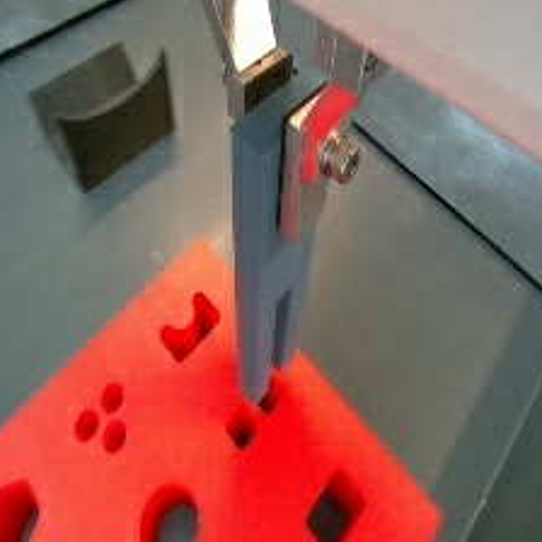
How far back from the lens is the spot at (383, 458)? It's roughly 24.8 cm from the lens.
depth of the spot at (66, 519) It's 21.8 cm away.
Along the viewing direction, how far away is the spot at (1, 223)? Estimated at 36.8 cm.
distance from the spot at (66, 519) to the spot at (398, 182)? It's about 38.4 cm.
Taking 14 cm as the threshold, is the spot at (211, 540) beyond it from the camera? yes
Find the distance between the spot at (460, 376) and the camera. 33.2 cm or so.
